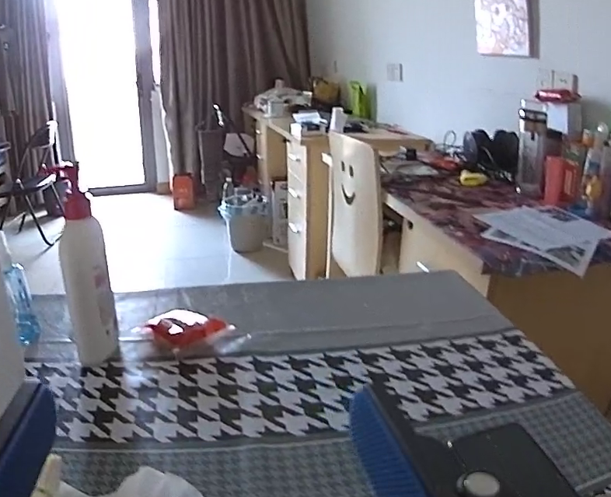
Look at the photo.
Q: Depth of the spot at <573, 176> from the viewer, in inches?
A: 40.7
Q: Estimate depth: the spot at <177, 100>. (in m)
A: 3.535
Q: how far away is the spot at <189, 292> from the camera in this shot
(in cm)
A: 58.4
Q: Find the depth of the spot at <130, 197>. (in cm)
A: 373.8
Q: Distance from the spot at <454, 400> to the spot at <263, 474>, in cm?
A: 18.9
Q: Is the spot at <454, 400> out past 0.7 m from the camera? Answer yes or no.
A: No.
